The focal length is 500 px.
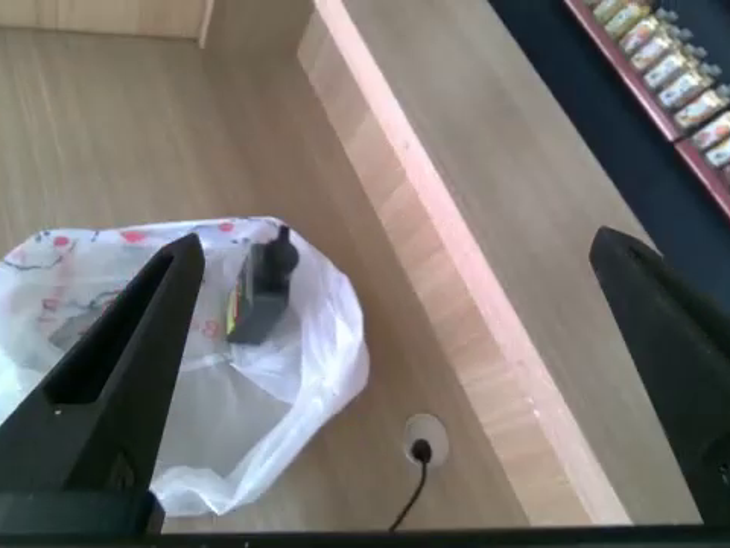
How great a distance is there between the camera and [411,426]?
52.8 centimetres

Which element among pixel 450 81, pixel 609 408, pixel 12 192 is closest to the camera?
pixel 609 408

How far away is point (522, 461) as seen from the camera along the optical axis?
0.524 metres

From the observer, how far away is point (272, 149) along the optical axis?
62.1 cm

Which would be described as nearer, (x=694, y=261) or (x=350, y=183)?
(x=350, y=183)

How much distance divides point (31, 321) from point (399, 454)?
0.358m

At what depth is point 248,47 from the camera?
67.5 cm

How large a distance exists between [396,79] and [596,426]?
247mm

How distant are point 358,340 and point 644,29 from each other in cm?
201.5

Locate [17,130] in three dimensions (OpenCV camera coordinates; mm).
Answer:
(-361, -149, 502)

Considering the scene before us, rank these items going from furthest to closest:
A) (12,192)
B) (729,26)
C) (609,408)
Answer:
(729,26) > (12,192) > (609,408)

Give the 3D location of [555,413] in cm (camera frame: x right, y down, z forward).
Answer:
(10.2, 7.5, 26.8)

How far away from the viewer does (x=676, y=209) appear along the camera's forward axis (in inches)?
74.02

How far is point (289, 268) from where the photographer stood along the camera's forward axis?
406mm

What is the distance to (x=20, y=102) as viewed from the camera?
1.695 feet

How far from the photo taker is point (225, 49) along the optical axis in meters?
0.661

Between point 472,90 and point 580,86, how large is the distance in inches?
81.18

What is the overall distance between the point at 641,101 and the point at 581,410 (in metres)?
1.978

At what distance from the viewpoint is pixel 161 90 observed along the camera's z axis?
59.4 centimetres

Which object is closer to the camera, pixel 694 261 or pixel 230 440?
pixel 230 440

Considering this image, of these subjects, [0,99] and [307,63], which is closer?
[0,99]

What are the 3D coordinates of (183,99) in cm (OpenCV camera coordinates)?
(-22.4, -21.4, 60.1)

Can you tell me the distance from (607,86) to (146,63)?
197.1 cm
